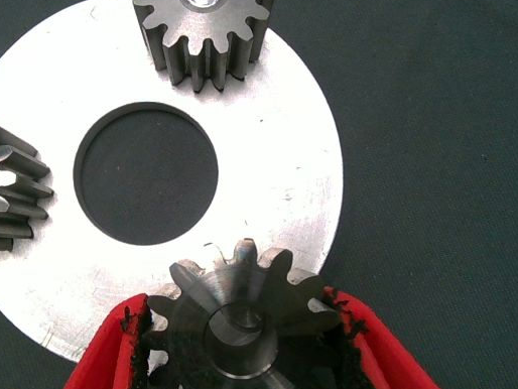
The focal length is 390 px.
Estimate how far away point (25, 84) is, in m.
0.143
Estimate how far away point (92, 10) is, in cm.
14.6
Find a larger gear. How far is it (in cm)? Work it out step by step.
Location: (240, 341)
Opposite edges: (151, 375), (336, 311)
Apparent span = √((336 - 151)² + (375 - 311)²) = 196 px
Actual span ≈ 4.3 cm
Depth = focal length × actual span / apparent span = 390 × 4.3 / 196 = 8.6 cm
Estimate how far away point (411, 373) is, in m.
0.066
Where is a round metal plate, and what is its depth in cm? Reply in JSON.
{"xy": [81, 67], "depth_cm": 14.4}
